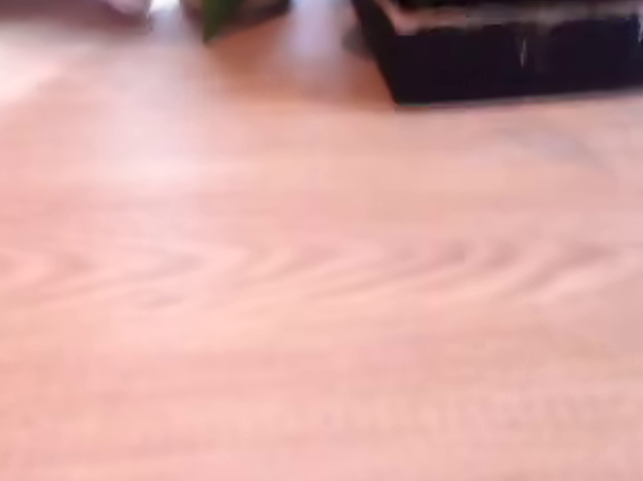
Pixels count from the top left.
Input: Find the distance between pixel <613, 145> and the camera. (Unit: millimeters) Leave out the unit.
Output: 414
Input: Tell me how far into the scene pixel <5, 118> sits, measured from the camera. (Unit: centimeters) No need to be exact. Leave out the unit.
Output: 44
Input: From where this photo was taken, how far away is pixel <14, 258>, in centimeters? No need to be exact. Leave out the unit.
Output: 35
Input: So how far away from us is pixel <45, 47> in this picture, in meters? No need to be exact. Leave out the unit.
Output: 0.50
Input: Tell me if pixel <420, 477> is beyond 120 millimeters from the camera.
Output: Yep.
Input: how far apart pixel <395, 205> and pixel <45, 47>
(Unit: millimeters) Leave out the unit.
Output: 218
